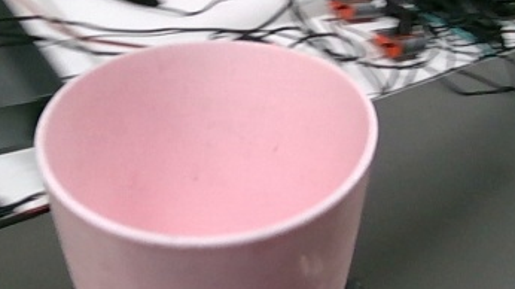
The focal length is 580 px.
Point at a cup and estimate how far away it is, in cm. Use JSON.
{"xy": [203, 166], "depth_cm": 15.4}
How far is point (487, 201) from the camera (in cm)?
72.0
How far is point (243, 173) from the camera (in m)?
0.154
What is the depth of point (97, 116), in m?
0.133
